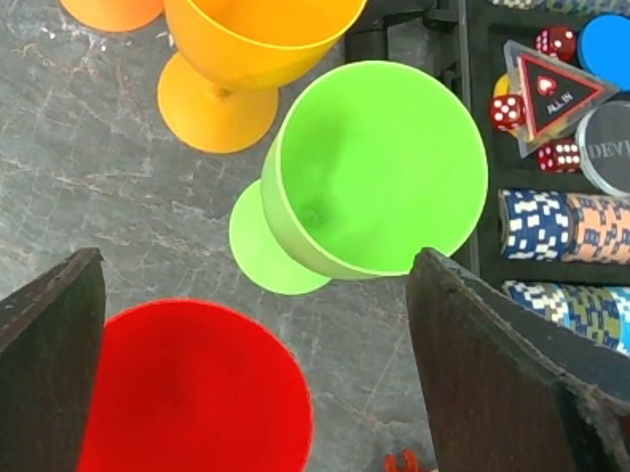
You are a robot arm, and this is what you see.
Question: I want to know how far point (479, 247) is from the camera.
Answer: 388 mm.

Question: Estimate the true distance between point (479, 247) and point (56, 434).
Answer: 306 mm.

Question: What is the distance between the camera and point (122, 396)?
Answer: 245 mm.

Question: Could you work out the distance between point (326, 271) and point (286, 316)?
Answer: 140 mm.

